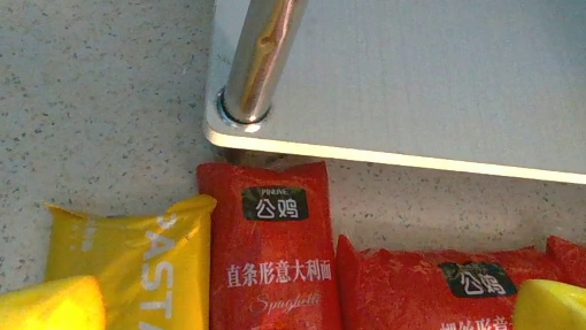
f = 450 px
- As a diptych made by cutting this image in two, which panel omits the yellow pack, right or left?
- Right.
- If a marble started at the yellow pack and rolled straight toward the right edge of the photo, would it cross the photo's centre line?
- Yes.
